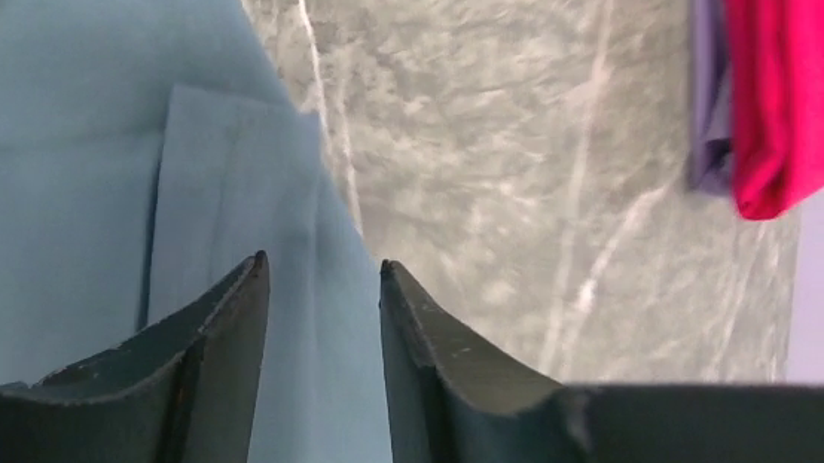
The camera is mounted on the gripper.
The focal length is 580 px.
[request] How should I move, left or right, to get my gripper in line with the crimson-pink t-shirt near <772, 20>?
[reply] Going by the photo, right.
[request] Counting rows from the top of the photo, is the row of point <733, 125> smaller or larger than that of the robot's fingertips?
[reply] The row number is smaller for point <733, 125>.
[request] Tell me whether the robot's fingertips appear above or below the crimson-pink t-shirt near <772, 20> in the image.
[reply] In the image, the robot's fingertips are below the crimson-pink t-shirt near <772, 20>.
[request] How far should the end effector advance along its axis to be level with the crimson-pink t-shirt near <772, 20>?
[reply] 19.7 cm from the fingertips.
